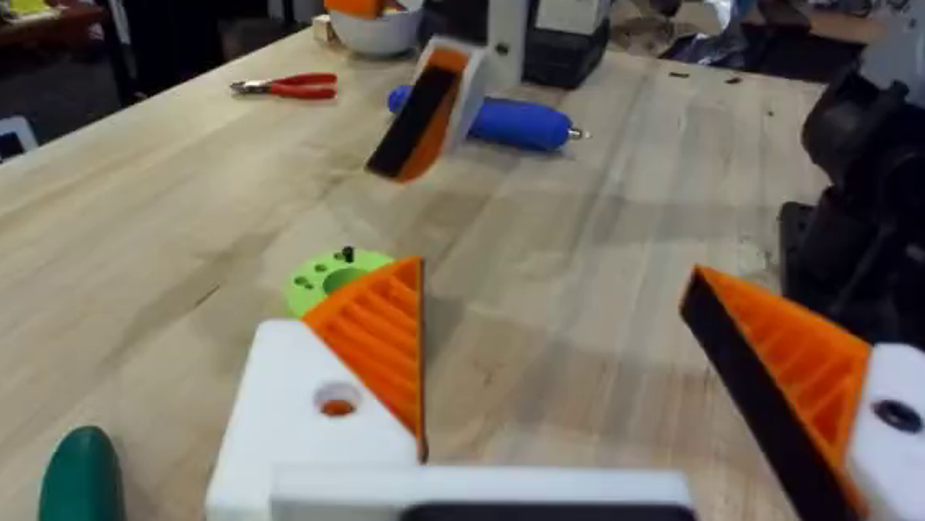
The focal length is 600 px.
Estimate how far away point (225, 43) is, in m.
2.421
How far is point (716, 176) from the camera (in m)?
0.600
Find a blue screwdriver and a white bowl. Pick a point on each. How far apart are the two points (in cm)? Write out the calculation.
Blue screwdriver: at (523, 125), depth ≈ 61.6 cm
White bowl: at (380, 36), depth ≈ 82.7 cm
Difference across the image ≈ 23.1 cm
Depth difference = 82.7 - 61.6 = 21.1 cm
Total distance = √(difference across the image² + depth difference²) = √(23.1² + 21.1²) = 31.3 cm
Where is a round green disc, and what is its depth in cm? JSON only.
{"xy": [326, 272], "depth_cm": 42.7}
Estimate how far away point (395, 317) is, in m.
0.167
